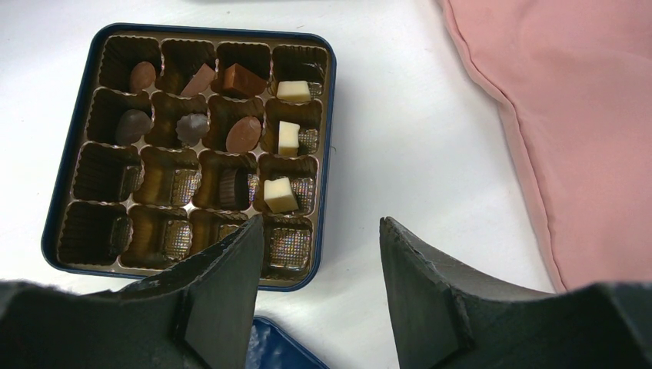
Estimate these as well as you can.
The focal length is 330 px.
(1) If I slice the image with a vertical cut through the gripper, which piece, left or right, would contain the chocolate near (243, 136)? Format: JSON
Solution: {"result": "left"}
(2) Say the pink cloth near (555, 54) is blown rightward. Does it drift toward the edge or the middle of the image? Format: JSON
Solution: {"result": "the edge"}
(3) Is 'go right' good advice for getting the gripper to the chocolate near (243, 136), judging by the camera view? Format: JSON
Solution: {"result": "no"}
